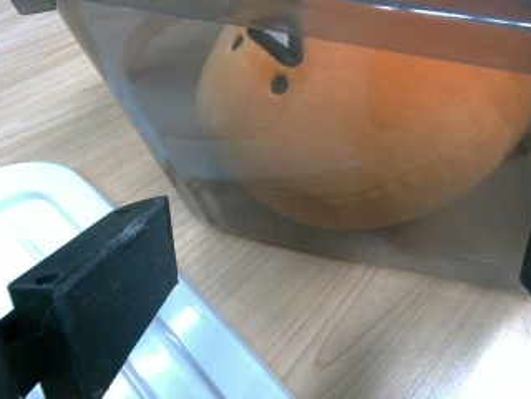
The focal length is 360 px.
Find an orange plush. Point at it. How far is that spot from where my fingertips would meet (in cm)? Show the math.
Where the fingertips would meet: pixel (346, 223), depth ~ 11.4 cm
Orange plush: pixel (357, 133), depth ~ 9.3 cm
Forward = object depth - fingertip depth = 9.3 - 11.4 = -2.1 cm
Right of the fingertips ~ 0.1 cm
Down from the fingertips ~ -2.4 cm
Straight-line distance = sqrt(forward**2 + right**2 + down**2) = sqrt((-2.1)**2 + 0.1**2 + (-2.4)**2) = 3.2 cm
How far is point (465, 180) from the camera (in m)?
0.093
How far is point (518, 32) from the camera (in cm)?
6.1
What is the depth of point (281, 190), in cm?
13.7
